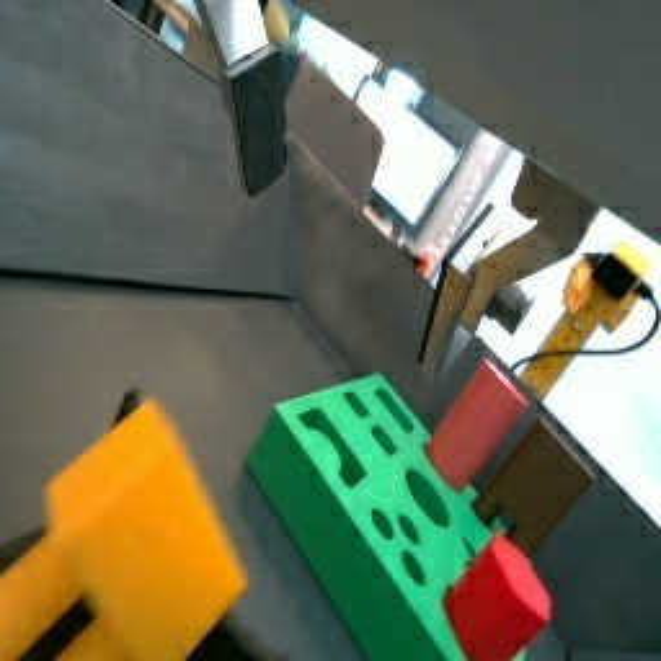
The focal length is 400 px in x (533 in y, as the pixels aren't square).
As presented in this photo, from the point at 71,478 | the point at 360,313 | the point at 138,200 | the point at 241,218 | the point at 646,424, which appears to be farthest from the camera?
the point at 646,424

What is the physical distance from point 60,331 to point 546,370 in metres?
0.570

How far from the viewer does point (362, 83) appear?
103.85 inches

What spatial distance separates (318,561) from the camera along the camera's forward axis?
0.989 ft

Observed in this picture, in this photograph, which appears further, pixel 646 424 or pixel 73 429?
pixel 646 424

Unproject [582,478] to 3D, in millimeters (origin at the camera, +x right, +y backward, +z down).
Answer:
(245, -376, 105)

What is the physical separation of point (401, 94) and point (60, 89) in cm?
250.0

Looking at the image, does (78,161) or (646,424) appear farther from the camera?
(646,424)

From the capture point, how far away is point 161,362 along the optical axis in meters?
0.350

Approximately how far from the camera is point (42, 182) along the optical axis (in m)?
0.322

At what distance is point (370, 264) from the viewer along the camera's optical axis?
1.972 feet

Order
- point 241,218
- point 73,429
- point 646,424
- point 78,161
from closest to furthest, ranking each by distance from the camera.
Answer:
point 73,429, point 78,161, point 241,218, point 646,424

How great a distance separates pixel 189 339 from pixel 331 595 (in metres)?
0.223

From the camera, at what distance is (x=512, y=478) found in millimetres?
408

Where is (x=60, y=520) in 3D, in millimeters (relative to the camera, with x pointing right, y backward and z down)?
(-80, -122, 44)

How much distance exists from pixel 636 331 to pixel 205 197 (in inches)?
89.59

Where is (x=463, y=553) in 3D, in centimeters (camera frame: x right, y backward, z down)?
(12.4, -35.4, 14.8)

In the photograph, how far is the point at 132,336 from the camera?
348 mm

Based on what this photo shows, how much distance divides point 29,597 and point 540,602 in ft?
0.928

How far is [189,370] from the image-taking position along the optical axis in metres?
0.370

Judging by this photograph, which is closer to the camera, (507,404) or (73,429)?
(73,429)

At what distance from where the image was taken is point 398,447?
1.351 ft

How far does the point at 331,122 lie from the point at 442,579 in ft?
4.918
